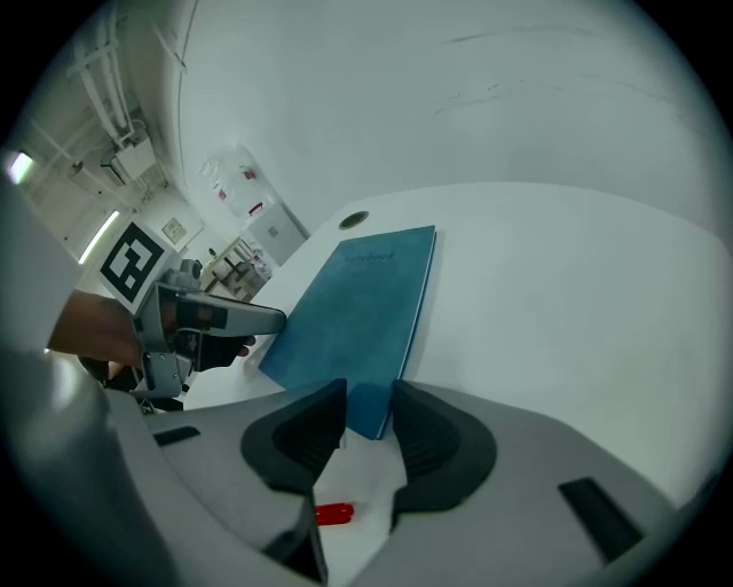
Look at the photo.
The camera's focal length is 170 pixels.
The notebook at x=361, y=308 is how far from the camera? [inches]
about 6.0 inches
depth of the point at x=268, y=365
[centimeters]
about 15.6 centimeters
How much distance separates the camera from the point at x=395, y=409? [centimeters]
about 9.9 centimeters
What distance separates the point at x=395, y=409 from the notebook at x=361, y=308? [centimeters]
about 8.5 centimeters
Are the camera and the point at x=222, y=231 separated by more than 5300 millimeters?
no
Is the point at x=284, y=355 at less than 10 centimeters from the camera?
no
